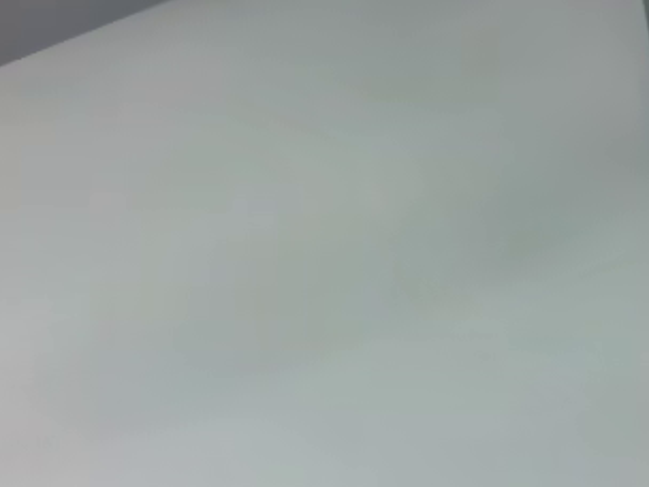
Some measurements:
Straight-line distance, the surface at (534, 197) to the surface at (165, 199): 160 millimeters.
Relative to the camera, the surface at (534, 197) sits at a depth of 455 millimeters.
Going straight from the surface at (246, 344) to the surface at (442, 330) covers 70 millimeters.
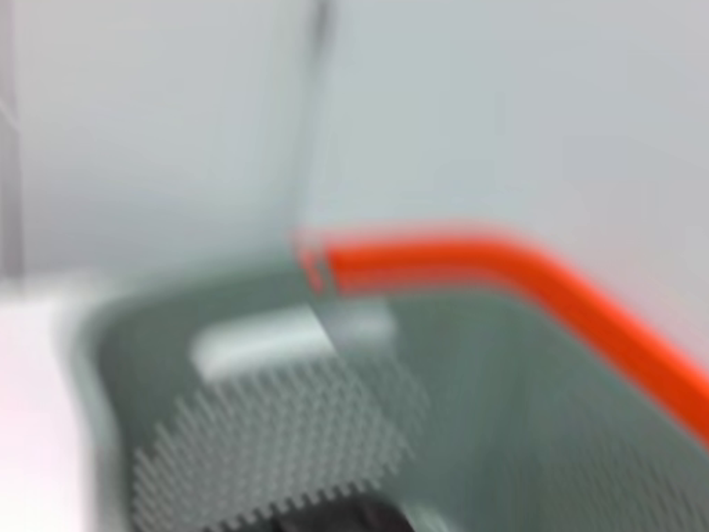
Straight-line distance, the surface at (439, 311) to the surface at (565, 496): 127 millimeters.
Relative to the camera, the surface at (291, 165) sits at a depth of 767 millimeters.
Going straight from the surface at (172, 49) to the surface at (137, 87) covers 42 millimeters.
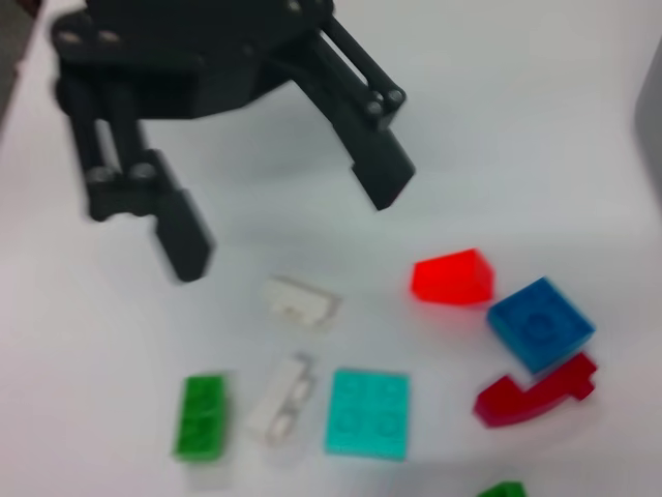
Straight-line distance, the surface at (391, 463) to the surface at (608, 420): 90 millimeters.
Relative to the camera, the surface at (608, 420) sits at a depth of 255 millimeters.
Going straight from the surface at (264, 34) to the surface at (76, 66) covers 54 millimeters.
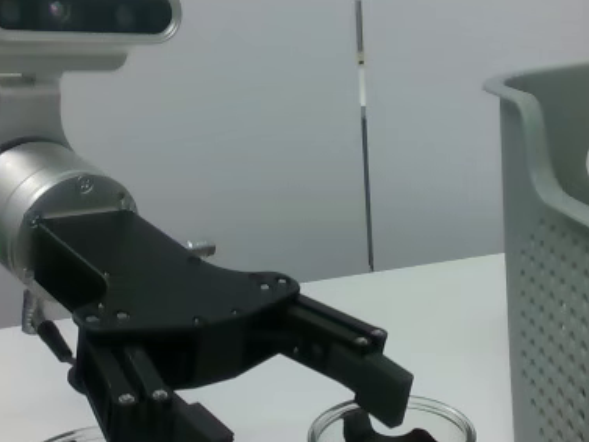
Straight-line distance, the surface at (103, 406) to the surface at (306, 205): 523 millimeters.
Relative to the camera, the surface at (481, 77) sits at a depth of 837 millimeters.
Going straight from the surface at (411, 219) to the surface at (444, 169) covers 54 millimeters.
